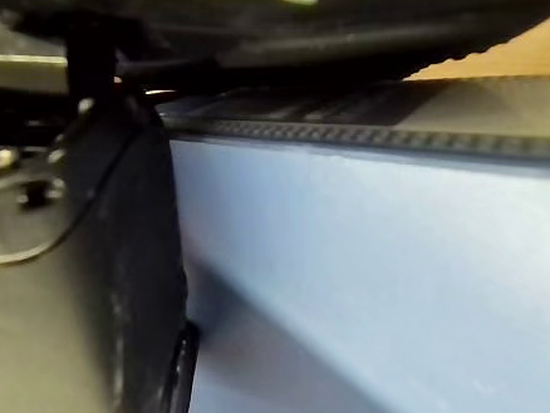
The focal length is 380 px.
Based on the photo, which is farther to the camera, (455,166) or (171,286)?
(171,286)

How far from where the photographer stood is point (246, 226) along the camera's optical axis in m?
0.065

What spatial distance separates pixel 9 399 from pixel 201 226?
3.8 cm

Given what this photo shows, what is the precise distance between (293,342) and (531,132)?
4.9 cm

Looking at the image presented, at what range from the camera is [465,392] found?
5.5 cm

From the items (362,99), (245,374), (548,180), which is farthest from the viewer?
(245,374)

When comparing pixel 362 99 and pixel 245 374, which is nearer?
pixel 362 99

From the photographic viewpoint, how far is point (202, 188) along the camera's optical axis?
0.218 ft

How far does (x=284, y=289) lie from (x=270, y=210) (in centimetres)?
1.5

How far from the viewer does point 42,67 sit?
1.73 inches

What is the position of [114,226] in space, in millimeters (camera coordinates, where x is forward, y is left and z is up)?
(48, 21, -3)

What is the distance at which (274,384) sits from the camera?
79 millimetres

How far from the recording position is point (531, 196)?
1.65 inches

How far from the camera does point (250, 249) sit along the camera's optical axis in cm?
6.6

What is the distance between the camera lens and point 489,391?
2.09 inches

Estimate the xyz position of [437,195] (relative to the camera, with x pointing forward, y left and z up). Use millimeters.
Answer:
(47, -19, 1)

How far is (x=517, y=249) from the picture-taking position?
0.147 ft

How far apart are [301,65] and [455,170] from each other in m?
0.035

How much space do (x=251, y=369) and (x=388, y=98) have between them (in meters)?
0.059

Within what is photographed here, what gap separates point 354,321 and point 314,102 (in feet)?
0.119

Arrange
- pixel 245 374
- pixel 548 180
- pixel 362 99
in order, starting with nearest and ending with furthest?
pixel 548 180
pixel 362 99
pixel 245 374

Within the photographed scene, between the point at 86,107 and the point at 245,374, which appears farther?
the point at 245,374

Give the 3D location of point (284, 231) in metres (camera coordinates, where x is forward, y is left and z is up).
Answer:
(0.061, -0.001, -0.004)
